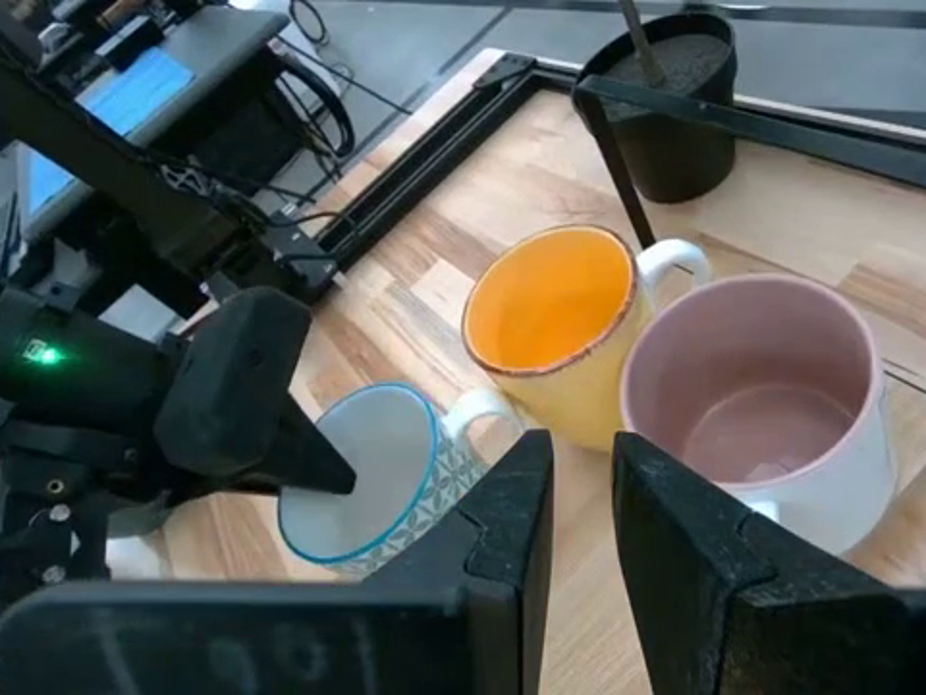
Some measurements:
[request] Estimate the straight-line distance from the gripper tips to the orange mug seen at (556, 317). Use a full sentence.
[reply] The gap between the jaw tips and the orange mug seen at (556, 317) is about 22.9 cm.
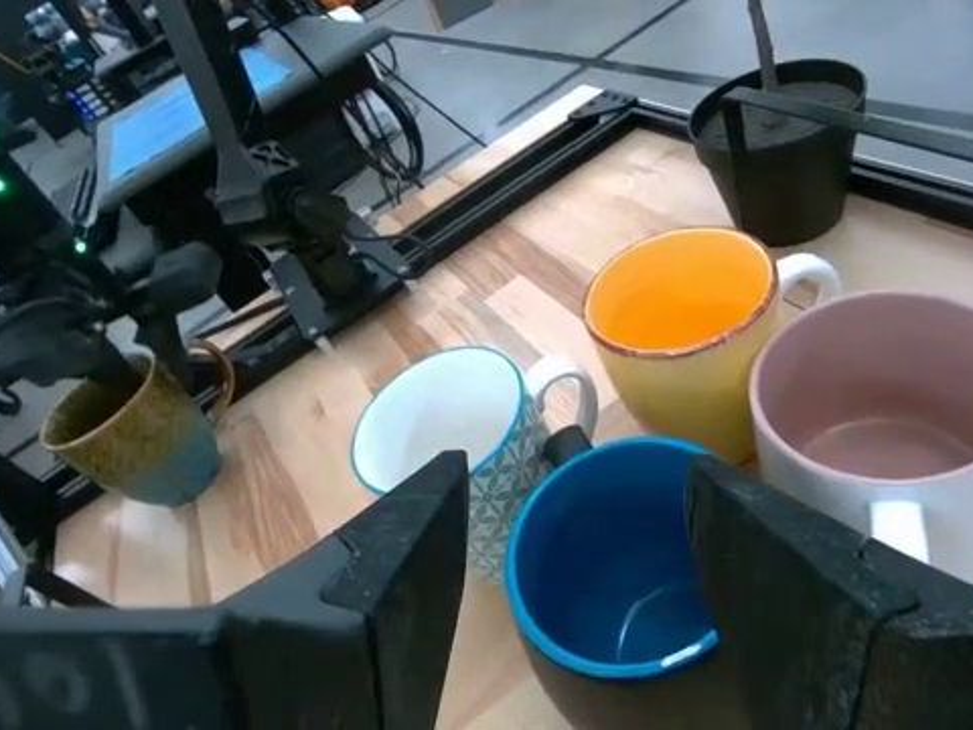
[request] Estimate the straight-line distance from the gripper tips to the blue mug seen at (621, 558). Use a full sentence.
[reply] The gap between the jaw tips and the blue mug seen at (621, 558) is about 18.5 cm.
